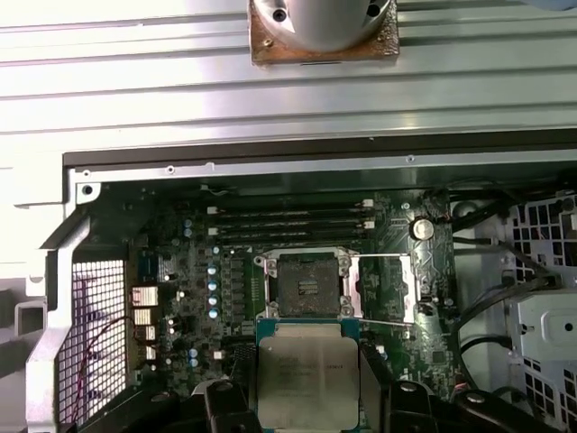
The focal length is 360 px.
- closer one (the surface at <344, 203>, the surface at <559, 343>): The surface at <559, 343>
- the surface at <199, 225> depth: 0.351 meters
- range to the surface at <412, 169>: 0.211 meters
